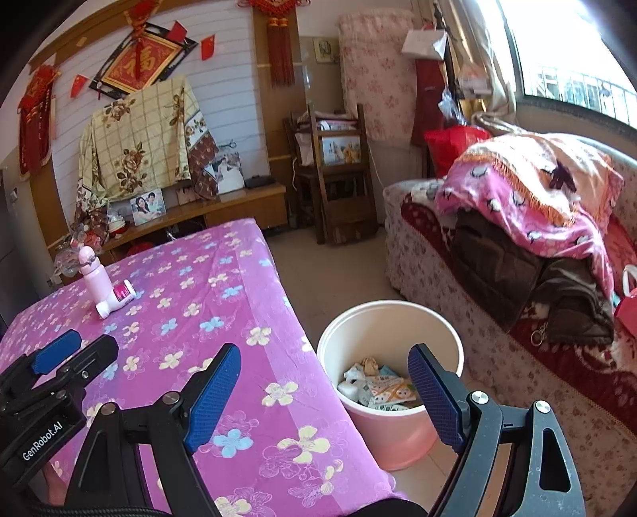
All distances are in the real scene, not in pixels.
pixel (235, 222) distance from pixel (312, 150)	0.878 meters
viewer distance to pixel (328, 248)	1.595 meters
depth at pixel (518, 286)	0.431 meters
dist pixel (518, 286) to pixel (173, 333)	0.719 meters
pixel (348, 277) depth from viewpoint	1.275 meters
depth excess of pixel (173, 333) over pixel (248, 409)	0.118 meters
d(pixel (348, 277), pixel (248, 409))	1.065 meters
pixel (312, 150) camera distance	1.394 meters
